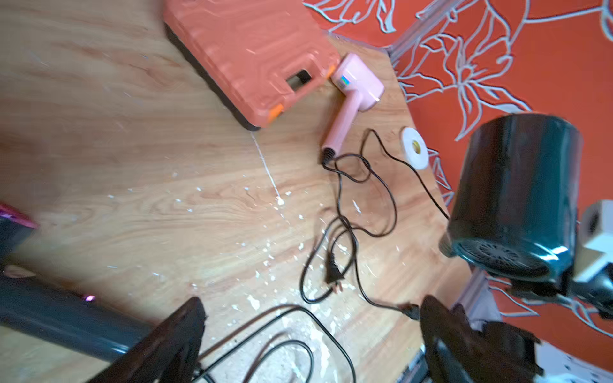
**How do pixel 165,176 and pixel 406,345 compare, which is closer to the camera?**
pixel 165,176

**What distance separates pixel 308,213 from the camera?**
13.5 inches

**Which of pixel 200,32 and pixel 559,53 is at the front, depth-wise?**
pixel 200,32

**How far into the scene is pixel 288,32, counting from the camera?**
14.2 inches

